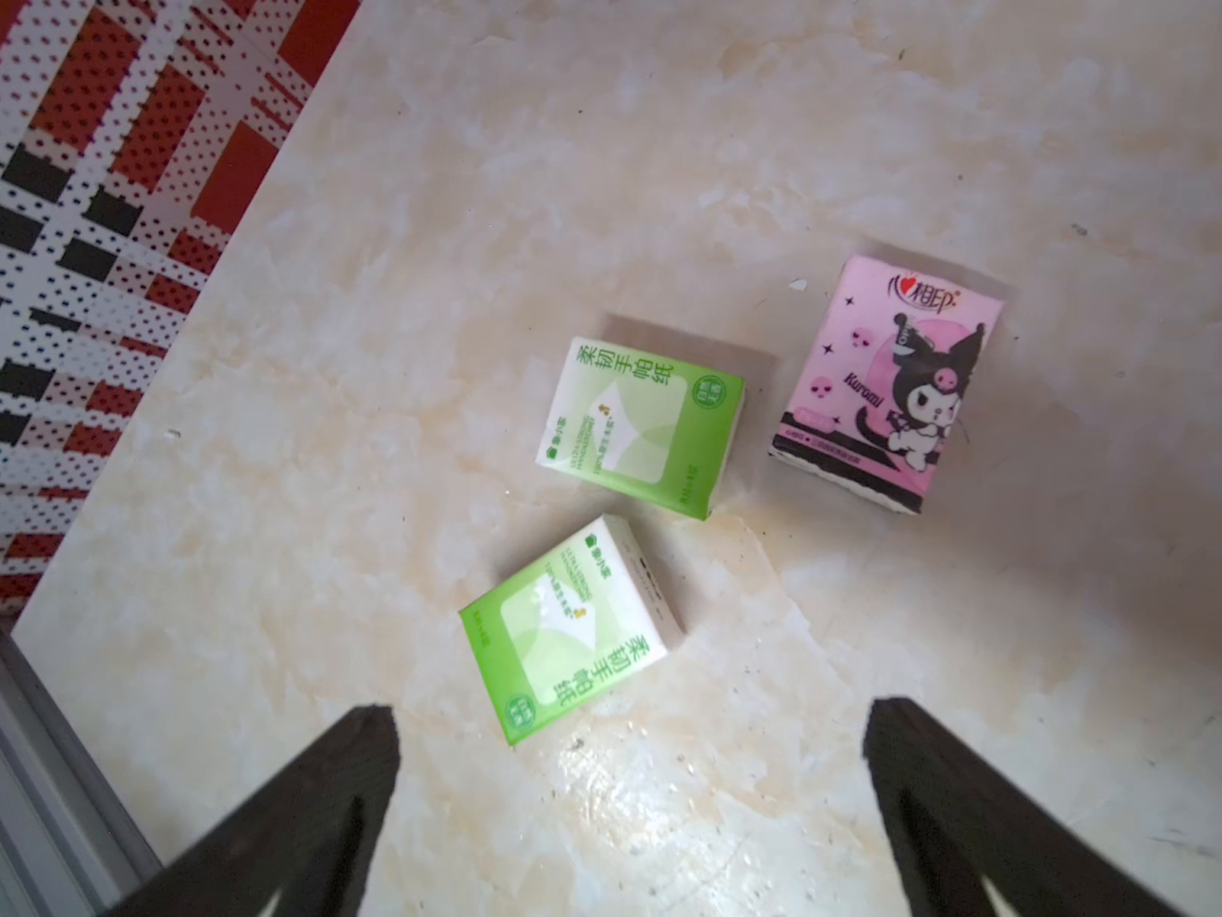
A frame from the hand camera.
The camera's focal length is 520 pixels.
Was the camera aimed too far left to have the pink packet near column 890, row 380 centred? Yes
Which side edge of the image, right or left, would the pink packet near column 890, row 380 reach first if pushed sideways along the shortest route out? Right
